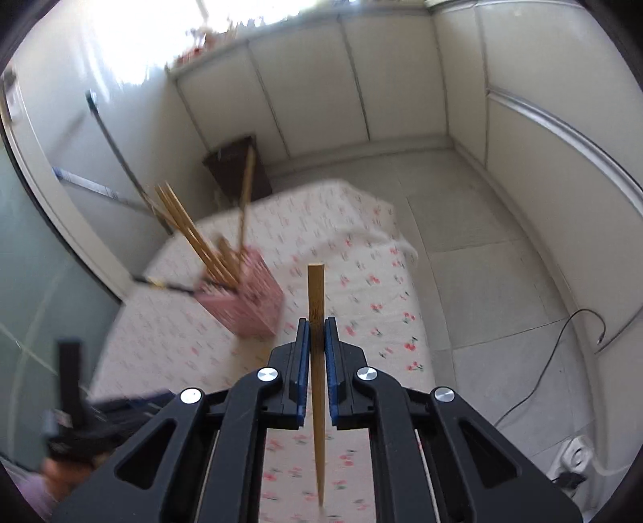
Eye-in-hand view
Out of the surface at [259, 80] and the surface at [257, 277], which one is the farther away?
That would be the surface at [259, 80].
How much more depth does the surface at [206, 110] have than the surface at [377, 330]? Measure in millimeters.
653 mm farther.
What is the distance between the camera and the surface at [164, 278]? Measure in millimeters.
About 487 mm.
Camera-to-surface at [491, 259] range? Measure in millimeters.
The surface at [491, 259] sits about 577 mm away.
